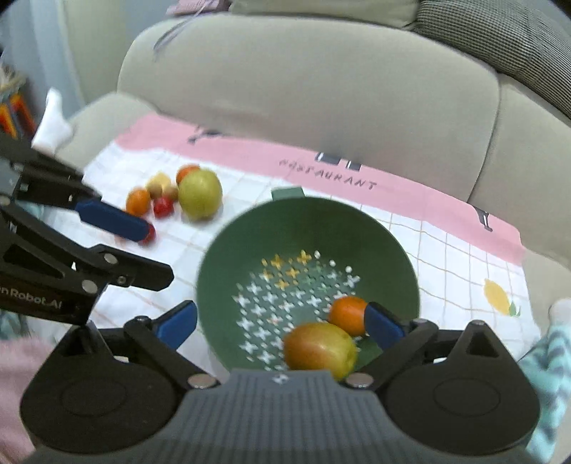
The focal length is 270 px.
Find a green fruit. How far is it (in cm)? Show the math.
Pixel: (199, 189)
Opposite edges: (178, 198), (222, 190)
Span in the image = √((222 − 178)² + (198 − 190)²) = 45 px
Physical span ≈ 6.0 cm
Depth = focal length × physical span / span in the image = 270 × 6.0 / 45 = 36.0 cm
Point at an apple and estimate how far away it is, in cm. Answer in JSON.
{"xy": [314, 345], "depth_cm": 20.8}
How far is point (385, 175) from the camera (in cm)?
43.4
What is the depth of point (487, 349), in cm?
6.1
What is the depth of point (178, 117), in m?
0.57
